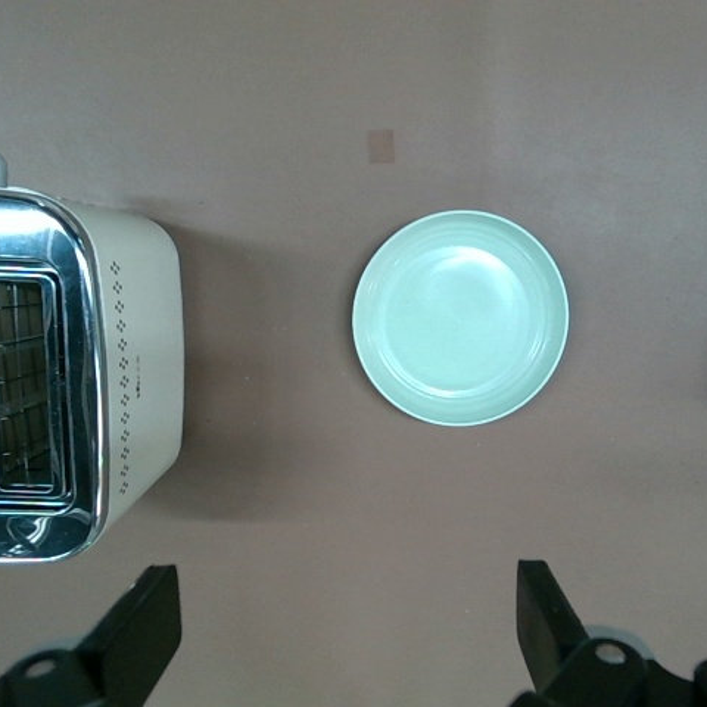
<question>Which image direction, left or right, takes a centred tool away from the toaster?</question>
<answer>Right</answer>
<question>Would the NumPy slice img[:, img.shape[1] // 2:] include the toaster?</question>
<answer>No</answer>
